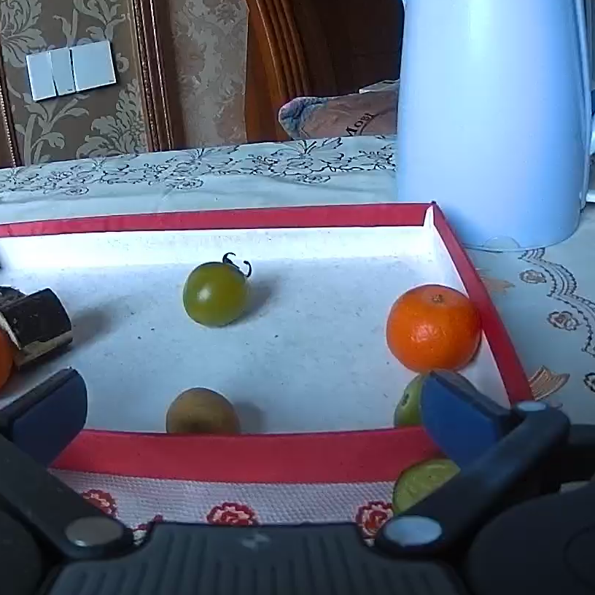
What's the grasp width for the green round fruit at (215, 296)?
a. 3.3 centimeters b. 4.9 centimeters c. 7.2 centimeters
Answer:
a.
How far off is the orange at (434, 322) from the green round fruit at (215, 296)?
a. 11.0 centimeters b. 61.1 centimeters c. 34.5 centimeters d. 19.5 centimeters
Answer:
a.
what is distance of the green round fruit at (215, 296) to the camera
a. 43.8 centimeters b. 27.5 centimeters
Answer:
b.
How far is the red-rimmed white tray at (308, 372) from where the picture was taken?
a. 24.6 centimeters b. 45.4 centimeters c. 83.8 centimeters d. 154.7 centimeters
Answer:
a.
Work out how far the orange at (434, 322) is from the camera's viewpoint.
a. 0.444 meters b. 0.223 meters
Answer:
b.
